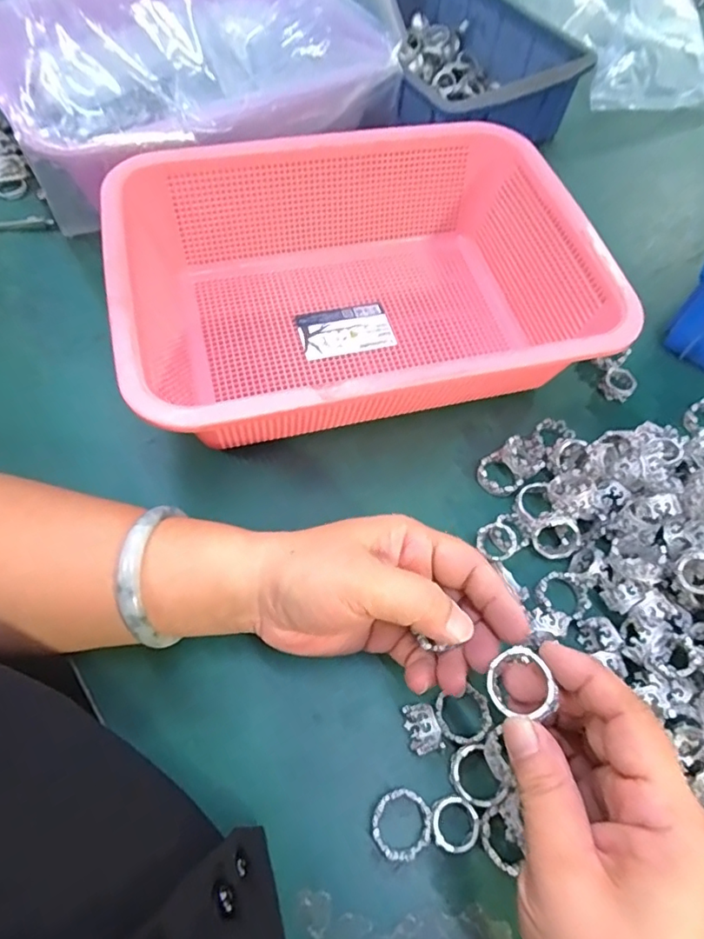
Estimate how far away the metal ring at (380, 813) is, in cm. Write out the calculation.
Edges: (401, 788), (401, 863)
True size ≈ 3.5 cm
Apparent size = 863 − 788 = 75 px
Focal length ≈ 540 px
Distance = focal length × true size ÷ apparent size = 540 × 3.5 ÷ 75 = 25.2 cm
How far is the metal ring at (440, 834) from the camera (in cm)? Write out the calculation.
Edges: (455, 795), (455, 854)
True size ≈ 2.8 cm
Apparent size = 854 − 795 = 59 px
Distance = focal length × true size ÷ apparent size = 540 × 2.8 ÷ 59 = 25.6 cm
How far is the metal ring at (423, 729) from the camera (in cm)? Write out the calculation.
Edges: (415, 703), (429, 753)
True size ≈ 2.6 cm
Apparent size = √((429 − 415)² + (753 − 703)²) = 52 px
Distance = focal length × true size ÷ apparent size = 540 × 2.6 ÷ 52 = 27.0 cm
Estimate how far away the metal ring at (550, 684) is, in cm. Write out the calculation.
Edges: (521, 645), (521, 717)
True size ≈ 3.0 cm
Apparent size = 717 − 645 = 72 px
Distance = focal length × true size ÷ apparent size = 540 × 3.0 ÷ 72 = 22.5 cm
